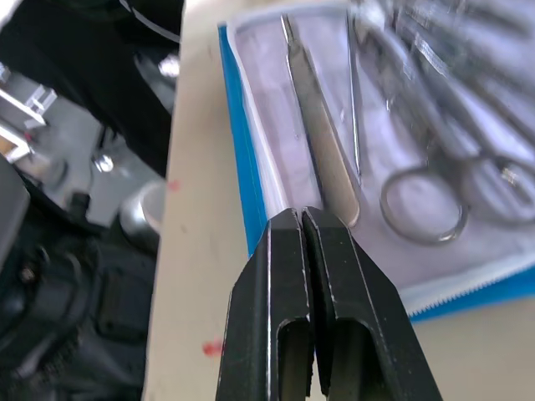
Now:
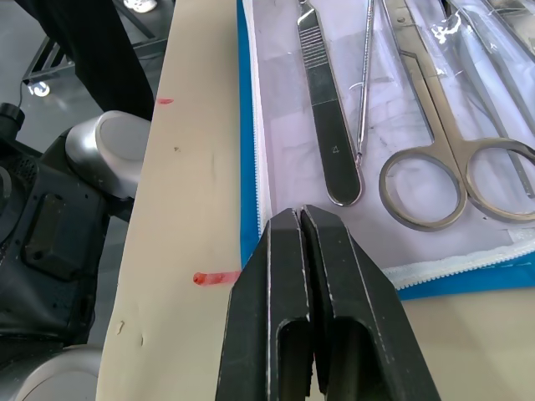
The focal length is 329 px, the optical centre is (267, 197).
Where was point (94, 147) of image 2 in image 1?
[142, 218]
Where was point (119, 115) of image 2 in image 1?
[159, 186]
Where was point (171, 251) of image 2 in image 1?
[186, 324]
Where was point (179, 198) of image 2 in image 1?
[189, 275]
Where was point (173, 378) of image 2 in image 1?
out of view
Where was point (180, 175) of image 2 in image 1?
[188, 254]
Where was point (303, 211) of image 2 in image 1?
on the gripper
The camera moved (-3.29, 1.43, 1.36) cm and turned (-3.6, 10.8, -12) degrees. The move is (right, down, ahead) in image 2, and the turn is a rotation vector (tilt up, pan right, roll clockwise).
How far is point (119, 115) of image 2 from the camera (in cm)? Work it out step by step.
In image 1: (159, 186)
Lens distortion: small
Corrected for the turn = (159, 186) rotated by (3.6, -10.8, 12) degrees = (92, 132)
Parallax in x = 92 - 119 = -27 px
Pixels from centre = 92 - 267 = -175 px
Depth = (focal length * move right - pixels from centre * move ahead) / parallax = (329 * (-3.29) - (-175) * 1.36) / (-27) = (-1082.41 - (-238)) / (-27) = -844.41 / (-27) = 31.3 cm
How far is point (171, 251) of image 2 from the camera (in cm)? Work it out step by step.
In image 1: (186, 324)
Lens distortion: small
Corrected for the turn = (186, 324) rotated by (3.6, -10.8, 12) degrees = (94, 282)
Parallax in x = 94 - 171 = -77 px
Pixels from centre = 94 - 267 = -173 px
Depth = (focal length * move right - pixels from centre * move ahead) / parallax = (329 * (-3.29) - (-173) * 1.36) / (-77) = (-1082.41 - (-235.28)) / (-77) = -847.13 / (-77) = 11.0 cm
